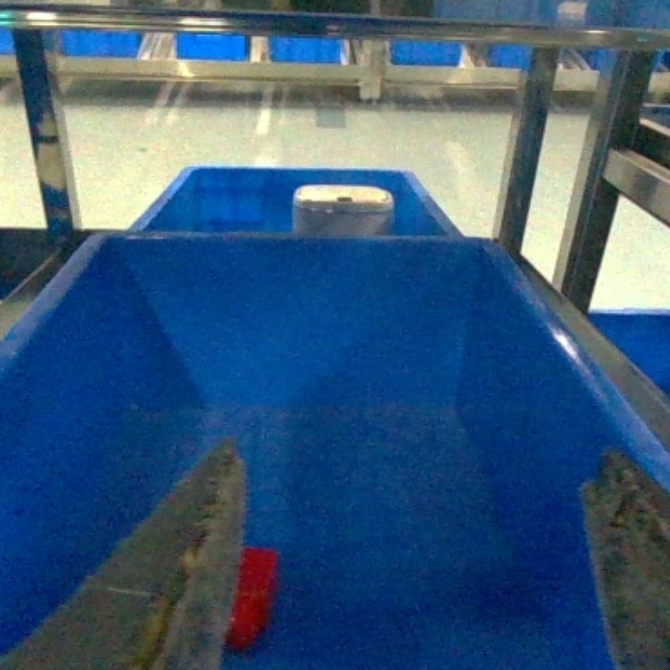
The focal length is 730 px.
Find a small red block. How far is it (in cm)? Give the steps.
Location: (259, 562)
Edges: (245, 648), (262, 548)
Size in pixels = √((262 - 245)² + (648 - 548)²) = 101 px
Actual size ≈ 6.1 cm
Distance from the camera = focal length · actual size / size in pixels = 730 · 6.1 / 101 = 44.1 cm
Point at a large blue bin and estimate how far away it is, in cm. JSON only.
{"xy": [209, 200], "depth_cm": 104.1}
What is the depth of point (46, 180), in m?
0.998
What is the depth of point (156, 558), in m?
0.075
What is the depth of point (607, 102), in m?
0.952
